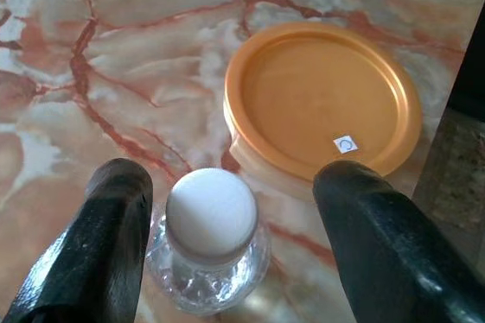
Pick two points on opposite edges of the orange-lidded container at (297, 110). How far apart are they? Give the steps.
Real span ~ 12.6 cm
Endpoints: (227, 122), (416, 90)
Span in the image = sqrt((416 - 227)**2 + (122 - 90)**2) = 192 px
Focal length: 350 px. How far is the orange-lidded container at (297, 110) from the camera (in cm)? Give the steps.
Distance = focal length * real span / span in the image = 350 * 12.6 / 192 = 23.0 cm
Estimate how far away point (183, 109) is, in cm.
27.8
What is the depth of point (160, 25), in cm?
31.9
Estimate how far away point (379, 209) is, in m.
0.071
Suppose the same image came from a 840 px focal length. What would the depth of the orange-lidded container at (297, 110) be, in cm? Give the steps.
Distance = focal length * real span / span in the image = 840 * 12.6 / 192 = 55.1 cm
